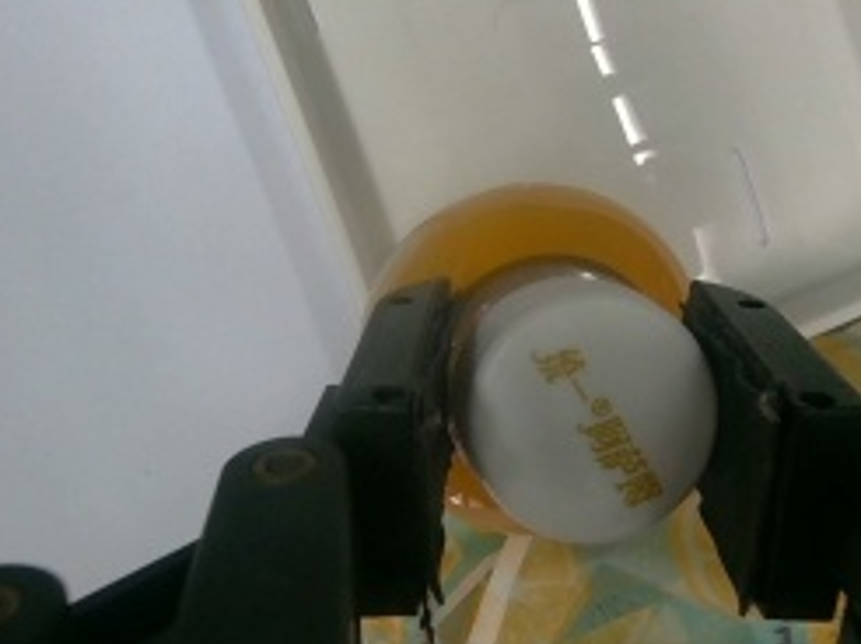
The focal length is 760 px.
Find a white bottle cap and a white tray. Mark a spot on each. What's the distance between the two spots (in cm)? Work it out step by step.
White bottle cap: at (582, 393), depth ≈ 8.6 cm
White tray: at (484, 22), depth ≈ 24.6 cm
Offset in the image plane ≈ 10.3 cm
Depth offset = 24.6 − 8.6 = 16.0 cm
Total distance = √(offset in the image plane² + depth offset²) = √(10.3² + 16.0²) = 19.0 cm
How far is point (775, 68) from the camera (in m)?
0.26
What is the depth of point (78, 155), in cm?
23.3
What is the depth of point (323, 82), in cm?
24.1
